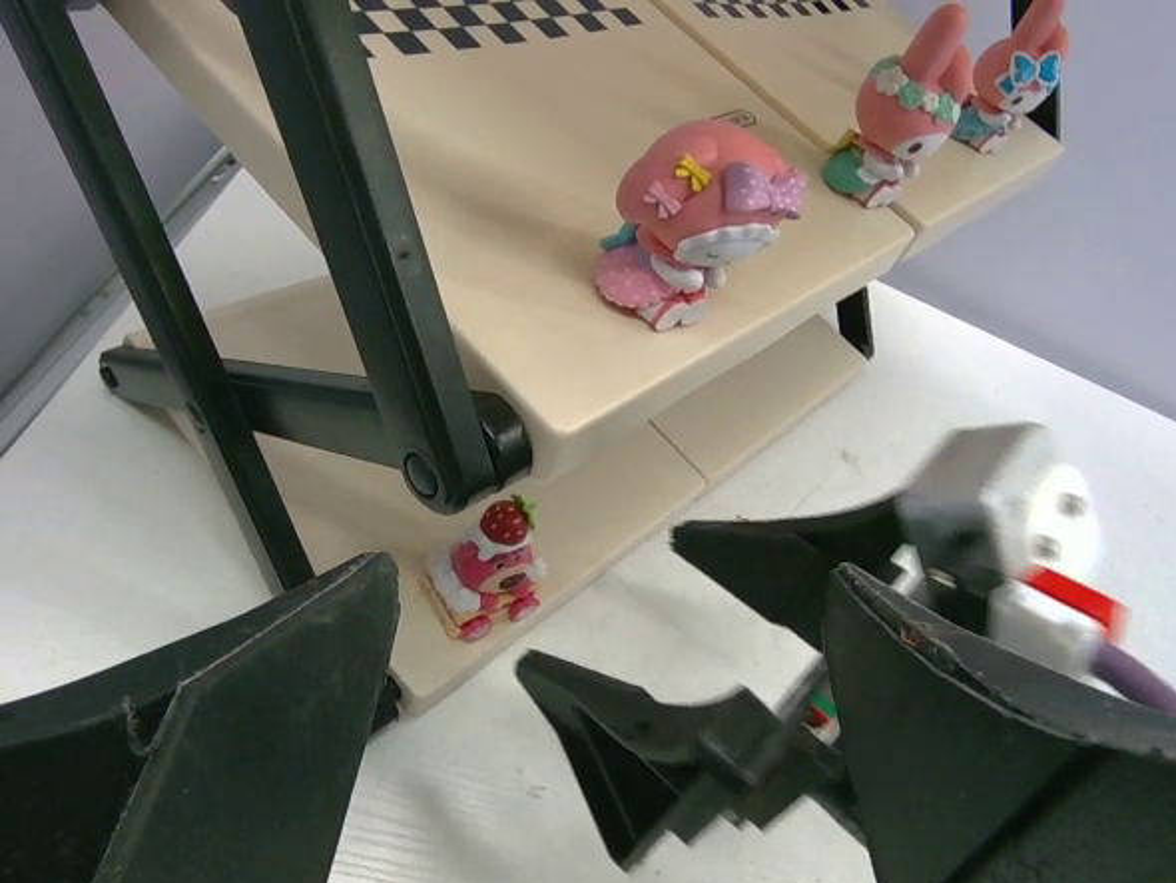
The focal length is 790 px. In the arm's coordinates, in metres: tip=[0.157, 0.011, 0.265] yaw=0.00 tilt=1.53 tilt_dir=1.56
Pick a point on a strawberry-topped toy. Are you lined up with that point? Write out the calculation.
Strawberry-topped toy: at (485, 579)
Where the gripper would land if lowered vertically: (396, 849)
Offset right in the image ≈ 0.009 m
Offset up in the image ≈ 0.101 m
Image right, in the arm's axes = (cos(yaw), sin(yaw)) = (cos(0.00), sin(0.00)) = (1.000, 0.000)
Image up, in the arm's axes = (-sin(yaw), cos(yaw)) = (0.000, 1.000)
Move = offset right × image right + offset up × image up = 0.009 × (1.000, 0.000) + 0.101 × (0.000, 1.000) = (0.009, 0.101) m
Target = tip + move = (0.157, 0.011) + (0.009, 0.101) = (0.166, 0.112) m
Distance to move = √(0.009² + 0.101²) = 0.101 m
Lined up (within 0.02 m)? 0.101 ≥ 0.02, so no
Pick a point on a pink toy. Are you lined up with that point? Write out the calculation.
Pink toy: at (706, 198)
Where the gripper would land if lowered vertically: (396, 849)
Offset right in the image ≈ 0.015 m
Offset up in the image ≈ 0.103 m
Image right, in the arm's axes = (cos(yaw), sin(yaw)) = (cos(0.00), sin(0.00)) = (1.000, 0.000)
Image up, in the arm's axes = (-sin(yaw), cos(yaw)) = (0.000, 1.000)
Move = offset right × image right + offset up × image up = 0.015 × (1.000, 0.000) + 0.103 × (0.000, 1.000) = (0.015, 0.103) m
Target = tip + move = (0.157, 0.011) + (0.015, 0.103) = (0.172, 0.114) m
Distance to move = √(0.015² + 0.103²) = 0.104 m
Lined up (within 0.02 m)? 0.104 ≥ 0.02, so no
